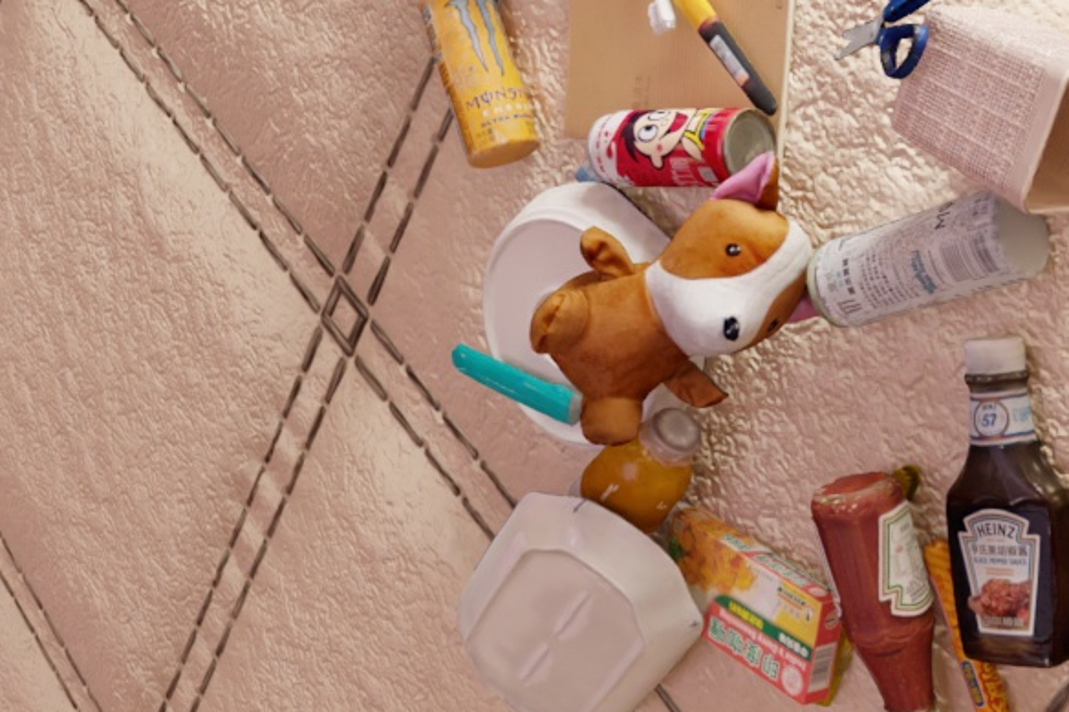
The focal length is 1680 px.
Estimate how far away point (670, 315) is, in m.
1.020
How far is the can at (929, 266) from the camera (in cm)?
101.8
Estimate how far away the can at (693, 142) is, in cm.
113.9
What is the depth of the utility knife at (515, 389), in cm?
124.5
